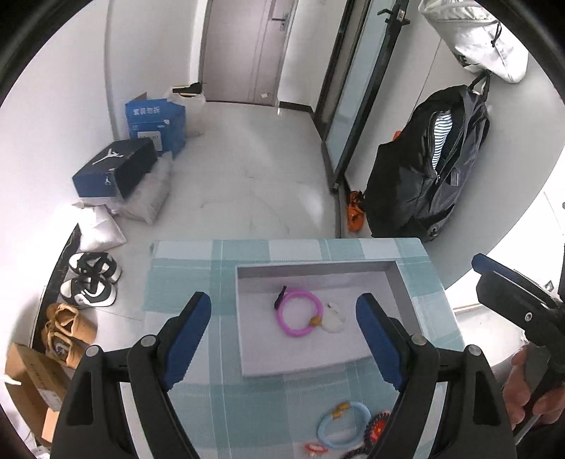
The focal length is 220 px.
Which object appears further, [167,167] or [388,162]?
[167,167]

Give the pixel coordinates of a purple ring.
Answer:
(299, 313)

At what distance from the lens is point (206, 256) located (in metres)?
0.257

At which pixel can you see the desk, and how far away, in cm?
[177, 290], 22.2 cm

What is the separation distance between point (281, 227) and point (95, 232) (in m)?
0.773

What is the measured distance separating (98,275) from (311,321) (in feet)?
2.196

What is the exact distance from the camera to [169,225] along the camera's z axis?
792 millimetres

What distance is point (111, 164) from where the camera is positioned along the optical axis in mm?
596

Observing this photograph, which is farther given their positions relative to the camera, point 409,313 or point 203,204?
point 203,204

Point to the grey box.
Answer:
(244, 318)

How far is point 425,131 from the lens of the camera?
28.5cm

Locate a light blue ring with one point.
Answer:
(341, 425)

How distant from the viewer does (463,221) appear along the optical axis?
389mm

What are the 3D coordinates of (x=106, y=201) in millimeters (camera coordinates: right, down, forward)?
(-681, -155, 632)

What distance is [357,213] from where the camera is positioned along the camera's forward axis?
2.943 feet

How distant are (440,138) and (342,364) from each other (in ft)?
1.401

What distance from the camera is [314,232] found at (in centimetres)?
92.2

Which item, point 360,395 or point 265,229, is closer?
point 360,395

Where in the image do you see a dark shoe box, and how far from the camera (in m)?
[115, 168], 0.575 m

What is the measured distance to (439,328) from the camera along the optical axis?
0.805 feet

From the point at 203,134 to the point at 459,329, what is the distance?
1.627m

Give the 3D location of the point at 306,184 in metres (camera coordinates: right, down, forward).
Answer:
(0.131, -0.302, 1.136)

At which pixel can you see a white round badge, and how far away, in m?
[334,318], 0.235 m
